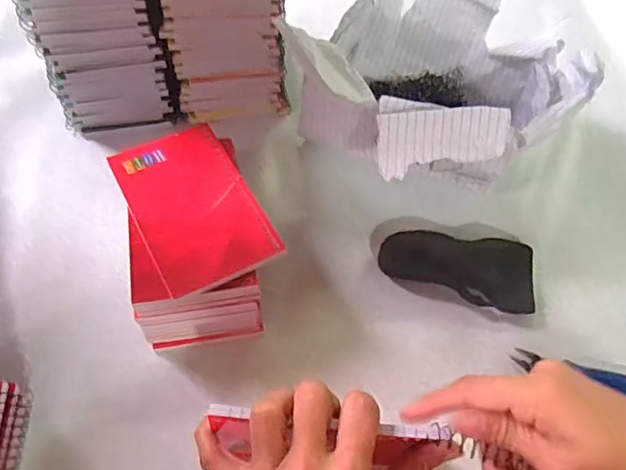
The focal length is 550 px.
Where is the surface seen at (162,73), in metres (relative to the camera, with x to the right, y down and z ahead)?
(-0.127, -0.137, 0.465)

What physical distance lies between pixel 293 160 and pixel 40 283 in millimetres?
228

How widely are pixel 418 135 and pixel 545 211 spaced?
0.546 ft

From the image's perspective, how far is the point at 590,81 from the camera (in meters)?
0.409

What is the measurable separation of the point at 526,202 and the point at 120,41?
0.364m

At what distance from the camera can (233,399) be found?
1.244 feet

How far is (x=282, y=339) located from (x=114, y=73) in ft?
0.858

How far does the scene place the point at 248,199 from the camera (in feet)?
1.269

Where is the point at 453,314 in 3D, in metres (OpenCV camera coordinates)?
(0.107, 0.060, 0.419)

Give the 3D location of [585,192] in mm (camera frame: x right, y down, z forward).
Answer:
(244, -38, 493)

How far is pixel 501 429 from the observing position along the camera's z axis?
0.928ft

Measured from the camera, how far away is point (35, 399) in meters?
0.373

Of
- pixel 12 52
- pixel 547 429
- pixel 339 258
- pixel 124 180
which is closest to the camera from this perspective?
pixel 547 429

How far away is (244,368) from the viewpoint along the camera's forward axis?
0.390 metres

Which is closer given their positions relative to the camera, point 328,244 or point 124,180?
point 124,180

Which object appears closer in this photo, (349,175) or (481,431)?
(481,431)

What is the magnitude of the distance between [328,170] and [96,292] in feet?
0.716

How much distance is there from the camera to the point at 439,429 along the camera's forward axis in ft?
0.967

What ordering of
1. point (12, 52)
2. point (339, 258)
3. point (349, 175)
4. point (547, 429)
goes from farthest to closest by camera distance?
point (12, 52)
point (349, 175)
point (339, 258)
point (547, 429)

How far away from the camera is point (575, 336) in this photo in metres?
0.413

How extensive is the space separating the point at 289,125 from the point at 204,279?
207 millimetres

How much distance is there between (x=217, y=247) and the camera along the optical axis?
369 millimetres

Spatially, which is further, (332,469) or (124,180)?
(124,180)
